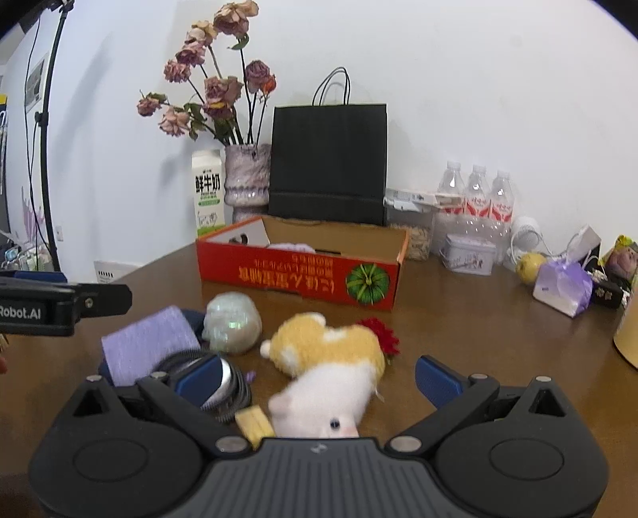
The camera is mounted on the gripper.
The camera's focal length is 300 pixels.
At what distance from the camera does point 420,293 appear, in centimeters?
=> 45.6 cm.
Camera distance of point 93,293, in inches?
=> 5.0 in.
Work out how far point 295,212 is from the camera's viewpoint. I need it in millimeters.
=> 641 mm.
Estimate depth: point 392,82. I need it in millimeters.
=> 565 mm.
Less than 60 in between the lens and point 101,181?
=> Yep.
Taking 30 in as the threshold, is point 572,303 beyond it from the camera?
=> Nope.
